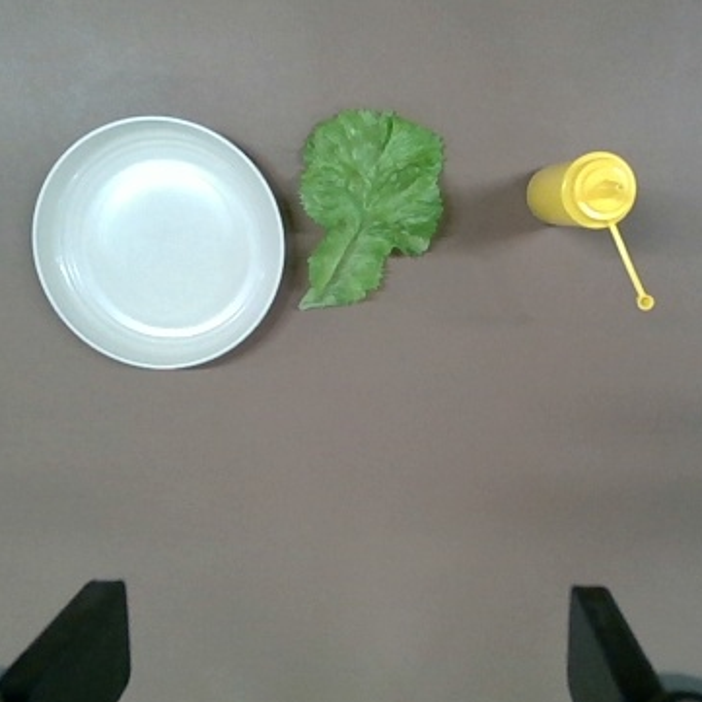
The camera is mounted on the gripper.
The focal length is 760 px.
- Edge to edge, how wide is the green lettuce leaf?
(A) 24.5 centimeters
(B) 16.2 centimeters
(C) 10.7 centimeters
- C
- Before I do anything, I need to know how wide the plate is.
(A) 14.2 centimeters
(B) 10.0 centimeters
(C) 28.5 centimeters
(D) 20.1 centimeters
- D
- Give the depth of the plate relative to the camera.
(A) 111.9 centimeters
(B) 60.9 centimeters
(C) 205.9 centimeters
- B
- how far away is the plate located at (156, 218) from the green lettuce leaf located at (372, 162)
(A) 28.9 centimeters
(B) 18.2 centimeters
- B
